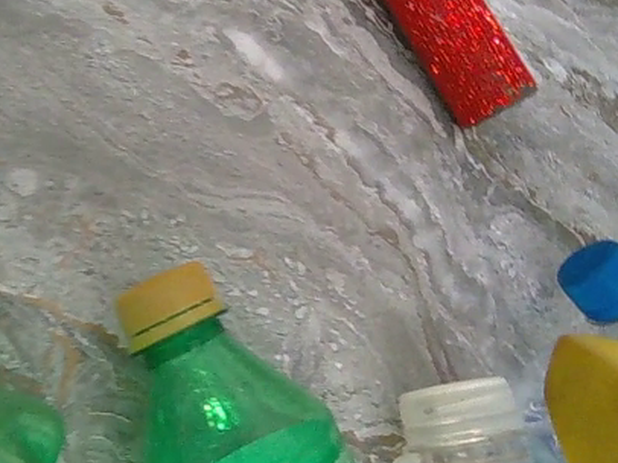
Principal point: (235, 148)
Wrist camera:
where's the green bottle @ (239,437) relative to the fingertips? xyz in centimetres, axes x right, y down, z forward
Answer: (0.0, 3.9, 6.0)
